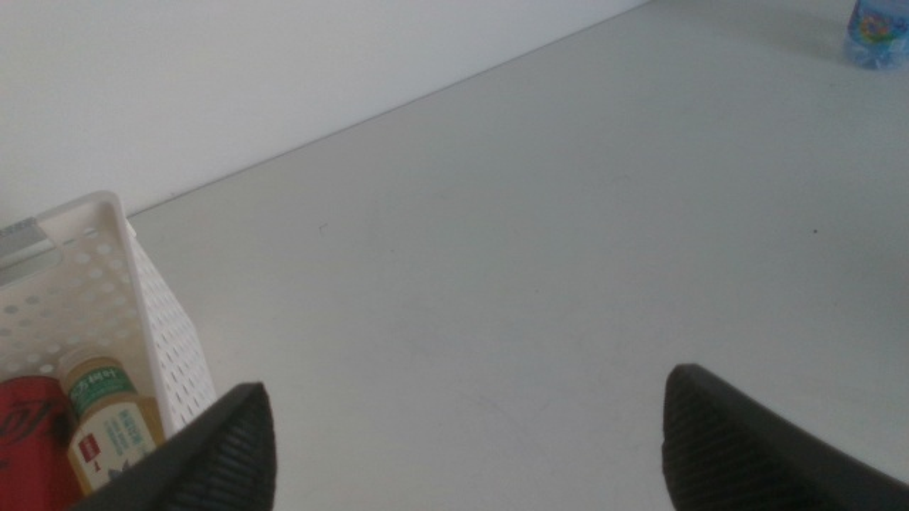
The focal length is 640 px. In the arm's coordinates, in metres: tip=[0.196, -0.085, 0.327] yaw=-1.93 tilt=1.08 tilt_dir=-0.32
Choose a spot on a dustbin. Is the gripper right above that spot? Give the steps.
Dustbin: at (105, 270)
Going straight down, the gripper lands: below the picture
Error right in the picture: about -0.272 m
Error up in the picture: about 0.244 m
Picture right, in the arm's axes = (cos(yaw), sin(yaw)) = (cos(-1.93), sin(-1.93)) = (-0.352, -0.936)
Picture up, in the arm's axes = (-sin(yaw), cos(yaw)) = (0.936, -0.352)
Move = error right * picture right + error up * picture up = -0.272 * (-0.352, -0.936) + 0.244 * (0.936, -0.352) = (0.324, 0.169) m
New position = tip + move = (0.196, -0.085) + (0.324, 0.169) = (0.520, 0.084) m
Distance to move = sqrt(0.324^2 + 0.169^2) = 0.365 m
Lined up (within 0.02 m)? 0.365 >= 0.02, so no
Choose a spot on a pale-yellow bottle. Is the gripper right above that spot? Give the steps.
Pale-yellow bottle: at (110, 425)
Going straight down, the gripper lands: below the picture
Error right in the picture: about -0.241 m
Error up in the picture: about 0.133 m
Picture right, in the arm's axes = (cos(yaw), sin(yaw)) = (cos(-1.93), sin(-1.93)) = (-0.352, -0.936)
Picture up, in the arm's axes = (-sin(yaw), cos(yaw)) = (0.936, -0.352)
Move = error right * picture right + error up * picture up = -0.241 * (-0.352, -0.936) + 0.133 * (0.936, -0.352) = (0.209, 0.179) m
New position = tip + move = (0.196, -0.085) + (0.209, 0.179) = (0.405, 0.094) m
Distance to move = sqrt(0.209^2 + 0.179^2) = 0.275 m
Lined up (within 0.02 m)? 0.275 >= 0.02, so no
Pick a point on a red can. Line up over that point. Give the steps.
Red can: at (30, 440)
Going straight down, the gripper lands: below the picture
Error right in the picture: about -0.299 m
Error up in the picture: about 0.130 m
Picture right, in the arm's axes = (cos(yaw), sin(yaw)) = (cos(-1.93), sin(-1.93)) = (-0.352, -0.936)
Picture up, in the arm's axes = (-sin(yaw), cos(yaw)) = (0.936, -0.352)
Move = error right * picture right + error up * picture up = -0.299 * (-0.352, -0.936) + 0.130 * (0.936, -0.352) = (0.227, 0.234) m
New position = tip + move = (0.196, -0.085) + (0.227, 0.234) = (0.423, 0.149) m
Distance to move = sqrt(0.227^2 + 0.234^2) = 0.326 m
Lined up already (within 0.02 m)? 0.326 >= 0.02, so no
